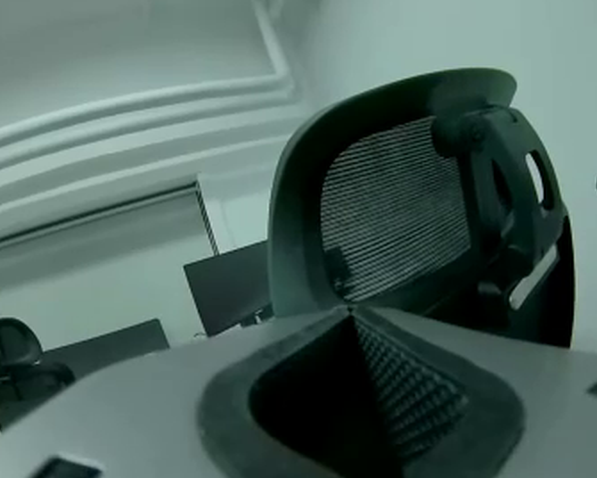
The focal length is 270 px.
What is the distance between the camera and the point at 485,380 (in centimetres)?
5.5

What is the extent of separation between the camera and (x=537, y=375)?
0.162 ft

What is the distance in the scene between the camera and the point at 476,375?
57 millimetres

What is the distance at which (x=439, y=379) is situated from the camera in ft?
0.204
